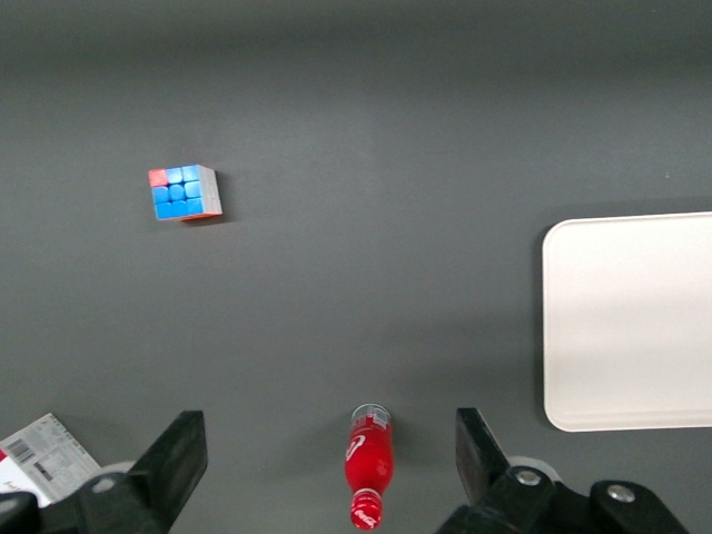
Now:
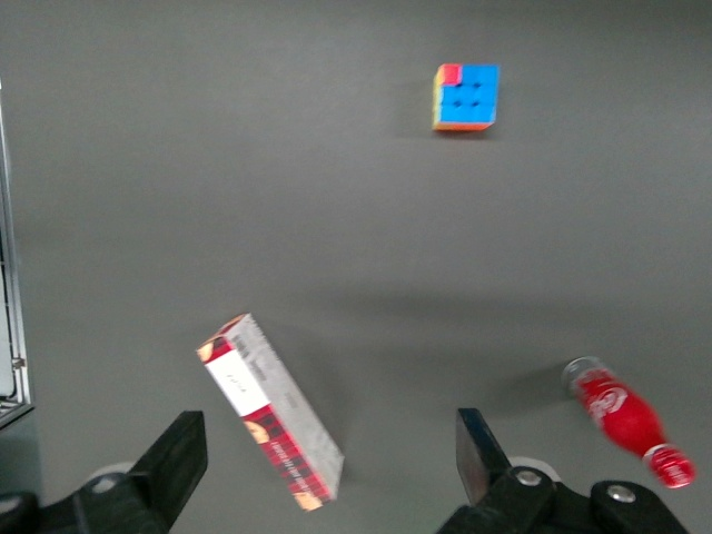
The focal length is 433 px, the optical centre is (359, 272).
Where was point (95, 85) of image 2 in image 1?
out of view
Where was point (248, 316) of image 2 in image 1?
[47, 416]
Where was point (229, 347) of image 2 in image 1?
[4, 454]
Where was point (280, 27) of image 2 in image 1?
[29, 153]
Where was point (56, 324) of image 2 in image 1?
out of view
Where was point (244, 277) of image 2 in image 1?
[38, 379]
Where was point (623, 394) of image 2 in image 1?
[361, 441]
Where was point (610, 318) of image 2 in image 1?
[378, 364]
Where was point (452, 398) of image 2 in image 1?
[254, 464]
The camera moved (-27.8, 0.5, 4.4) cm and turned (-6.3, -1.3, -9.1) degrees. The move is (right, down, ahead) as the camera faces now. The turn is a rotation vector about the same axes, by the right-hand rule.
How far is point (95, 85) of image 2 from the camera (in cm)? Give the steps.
In image 1: out of view, so can't triangulate
Depth by eye ≈ 50.8 cm
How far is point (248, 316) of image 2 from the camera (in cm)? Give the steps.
In image 1: (47, 416)
Lens distortion: small
With the camera's turn undone = (47, 416) rotated by (6.3, 1.3, 9.1) degrees = (54, 315)
Parallax in x = 54 − 248 = -194 px
Pixels from centre = 54 − 359 = -305 px
Depth = (focal length × move right − pixels from centre × move ahead) / parallax = (433 × (-27.8) − (-305) × 4.4) / (-194) = (-12037.4 − (-1342)) / (-194) = -10695.4 / (-194) = 55.1 cm
